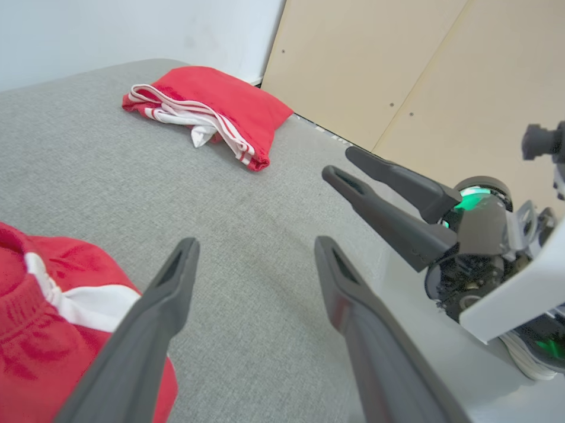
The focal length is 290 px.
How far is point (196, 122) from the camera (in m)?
0.323
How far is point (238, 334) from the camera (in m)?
0.193
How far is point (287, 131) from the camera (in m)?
0.440
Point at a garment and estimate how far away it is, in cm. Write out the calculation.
Location: (198, 98)
Edges: (152, 83), (273, 138)
Apparent span = sqrt((273 - 152)^2 + (138 - 83)^2) = 133 px
True span: about 16.2 cm
Distance = focal length * true span / apparent span = 290 * 16.2 / 133 = 35.3 cm
